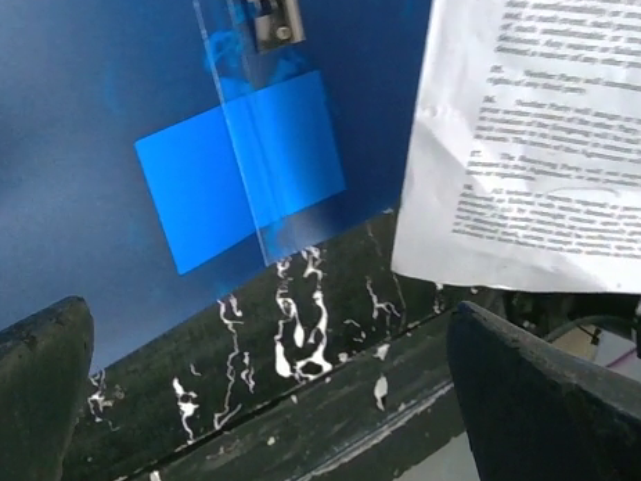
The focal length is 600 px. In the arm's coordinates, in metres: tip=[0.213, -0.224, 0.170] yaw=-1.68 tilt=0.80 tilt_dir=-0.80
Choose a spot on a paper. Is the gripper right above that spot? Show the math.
Paper: at (640, 161)
Going straight down, the gripper lands at: (87, 197)
Offset right in the image ≈ 0.172 m
Offset up in the image ≈ 0.023 m
Image right, in the arm's axes = (cos(yaw), sin(yaw)) = (cos(-1.68), sin(-1.68)) = (-0.109, -0.994)
Image up, in the arm's axes = (-sin(yaw), cos(yaw)) = (0.994, -0.109)
Move = offset right × image right + offset up × image up = 0.172 × (-0.109, -0.994) + 0.023 × (0.994, -0.109) = (0.004, -0.173) m
Target = tip + move = (0.213, -0.224) + (0.004, -0.173) = (0.217, -0.397) m
Distance to move = √(0.004² + (-0.173)²) = 0.173 m
Lined up (within 0.02 m)? 0.173 ≥ 0.02, so no
